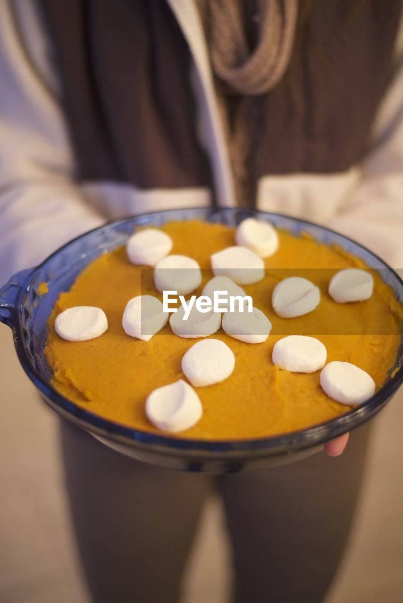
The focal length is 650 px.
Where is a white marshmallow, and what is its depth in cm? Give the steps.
Pixel: (174, 407)
Edge pixels: (146, 410), (200, 404)
Span in the image = √((200 − 146)² + (410 − 404)²) = 54 px
True span ≈ 3.4 cm
Depth = focal length × true span / span in the image = 650 × 3.4 / 54 = 40.9 cm
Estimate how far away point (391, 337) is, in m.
0.455
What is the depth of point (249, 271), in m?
0.494
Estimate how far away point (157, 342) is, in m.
0.449
